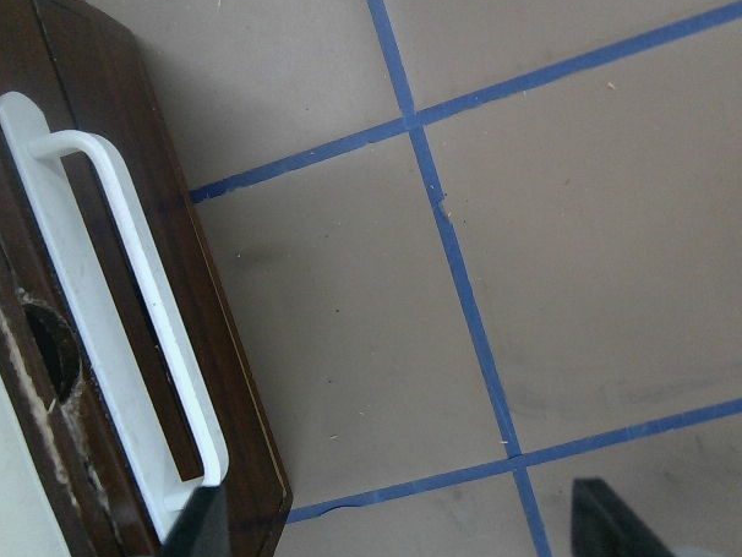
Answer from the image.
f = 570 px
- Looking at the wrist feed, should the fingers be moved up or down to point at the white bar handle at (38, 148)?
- Up
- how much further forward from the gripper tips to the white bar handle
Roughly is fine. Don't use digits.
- Seven centimetres
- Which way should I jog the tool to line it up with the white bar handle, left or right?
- Left
